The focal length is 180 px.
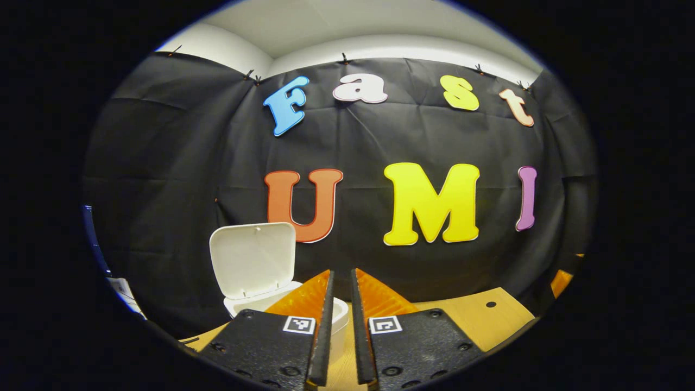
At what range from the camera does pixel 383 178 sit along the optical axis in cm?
53.3

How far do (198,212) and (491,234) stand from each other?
1163 millimetres

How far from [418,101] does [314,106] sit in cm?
42.8

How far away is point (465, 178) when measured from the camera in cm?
47.7

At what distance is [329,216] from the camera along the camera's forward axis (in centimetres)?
55.4

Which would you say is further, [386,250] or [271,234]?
[386,250]

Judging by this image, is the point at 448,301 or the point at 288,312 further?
the point at 448,301

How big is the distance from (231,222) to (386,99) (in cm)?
86.8

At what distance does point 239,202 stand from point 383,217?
0.573 metres

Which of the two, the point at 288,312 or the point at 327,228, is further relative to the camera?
the point at 327,228

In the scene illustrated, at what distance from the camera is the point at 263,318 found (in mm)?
60

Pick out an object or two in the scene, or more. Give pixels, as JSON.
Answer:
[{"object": "white desktop bin", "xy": [341, 314]}]

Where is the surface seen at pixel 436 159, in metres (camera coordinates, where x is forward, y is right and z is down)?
(0.509, 0.296, -0.151)

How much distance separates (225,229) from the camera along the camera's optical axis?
8.62 inches

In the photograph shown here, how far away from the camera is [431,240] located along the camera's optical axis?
0.493 meters

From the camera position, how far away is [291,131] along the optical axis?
0.625 meters

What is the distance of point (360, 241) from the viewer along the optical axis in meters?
0.533

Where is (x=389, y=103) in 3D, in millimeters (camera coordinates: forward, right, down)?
(564, 165, -426)
